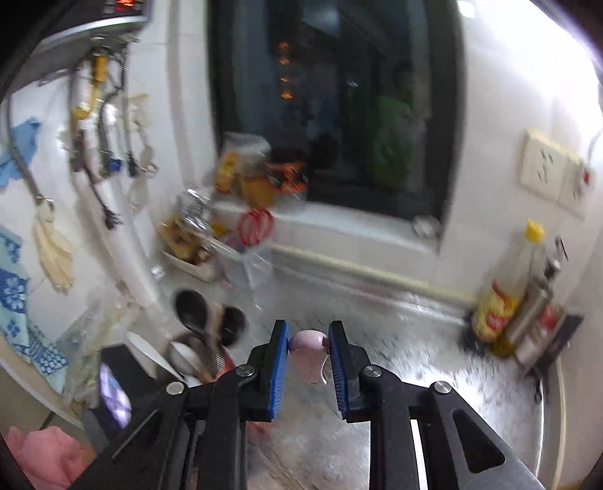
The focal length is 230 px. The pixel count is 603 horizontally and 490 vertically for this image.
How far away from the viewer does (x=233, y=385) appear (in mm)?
70

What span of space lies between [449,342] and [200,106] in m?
0.80

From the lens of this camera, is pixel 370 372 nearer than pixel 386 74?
Yes

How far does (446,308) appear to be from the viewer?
15.70 inches

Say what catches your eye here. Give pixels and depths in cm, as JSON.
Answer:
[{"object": "pink utensil handle", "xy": [307, 358], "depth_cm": 11.9}]

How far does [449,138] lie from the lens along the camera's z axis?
0.32m

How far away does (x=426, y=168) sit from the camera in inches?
15.40

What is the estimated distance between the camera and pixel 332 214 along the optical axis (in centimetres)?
49.5

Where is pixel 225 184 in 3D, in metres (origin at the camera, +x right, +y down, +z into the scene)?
(-0.203, -0.206, 0.556)

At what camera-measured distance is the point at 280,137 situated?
51.1 centimetres

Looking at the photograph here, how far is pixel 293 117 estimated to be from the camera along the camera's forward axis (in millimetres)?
470

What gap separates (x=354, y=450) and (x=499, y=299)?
310 mm

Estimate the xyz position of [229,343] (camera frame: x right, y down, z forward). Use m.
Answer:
(-0.076, 0.081, 0.220)

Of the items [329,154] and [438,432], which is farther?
[329,154]

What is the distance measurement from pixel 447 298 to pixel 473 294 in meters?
0.06

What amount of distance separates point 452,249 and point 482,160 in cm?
16.4

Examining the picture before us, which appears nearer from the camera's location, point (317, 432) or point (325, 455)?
point (325, 455)

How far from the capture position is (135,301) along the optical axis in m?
0.44
